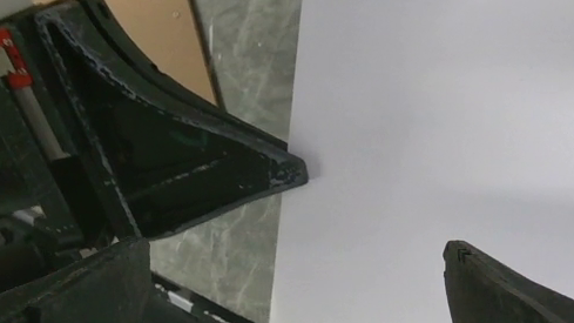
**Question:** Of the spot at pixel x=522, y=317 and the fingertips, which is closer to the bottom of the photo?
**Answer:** the spot at pixel x=522, y=317

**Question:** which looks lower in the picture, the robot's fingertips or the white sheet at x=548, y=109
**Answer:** the robot's fingertips

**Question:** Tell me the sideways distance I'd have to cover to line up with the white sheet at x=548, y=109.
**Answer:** 115 mm to the right

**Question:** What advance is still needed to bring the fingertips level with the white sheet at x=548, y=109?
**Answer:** 98 mm

